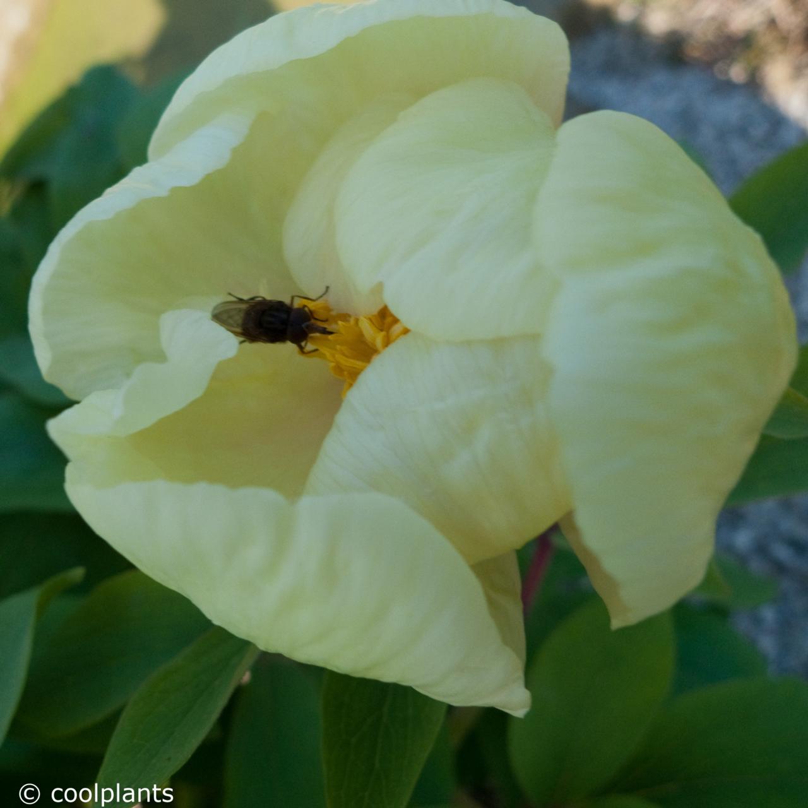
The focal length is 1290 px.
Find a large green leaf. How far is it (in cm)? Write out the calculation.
Location: (106, 652)
Opposite edges: (23, 721), (176, 594)
Apparent span = sqrt((176 - 23)**2 + (721 - 594)**2) = 199 px
True span ~ 2.5 cm
Distance = focal length * true span / apparent span = 1290 * 2.5 / 199 = 16.2 cm
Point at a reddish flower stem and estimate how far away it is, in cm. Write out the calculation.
Location: (537, 569)
Opposite edges: (524, 612), (553, 525)
Apparent span = sqrt((553 - 524)**2 + (612 - 525)**2) = 92 px
True span ~ 1.2 cm
Distance = focal length * true span / apparent span = 1290 * 1.2 / 92 = 16.8 cm
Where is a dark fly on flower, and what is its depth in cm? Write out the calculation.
Location: (270, 320)
Opposite edges: (210, 315), (331, 331)
Apparent span = sqrt((331 - 210)**2 + (331 - 315)**2) = 122 px
True span ~ 1.3 cm
Distance = focal length * true span / apparent span = 1290 * 1.3 / 122 = 13.7 cm
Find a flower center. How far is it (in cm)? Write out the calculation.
Location: (354, 340)
Opposite edges: (308, 355), (403, 323)
Apparent span = sqrt((403 - 308)**2 + (355 - 323)**2) = 100 px
True span ~ 1.1 cm
Distance = focal length * true span / apparent span = 1290 * 1.1 / 100 = 14.2 cm
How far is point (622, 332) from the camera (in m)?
0.11
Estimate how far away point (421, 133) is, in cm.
13.0
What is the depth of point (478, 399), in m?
0.12
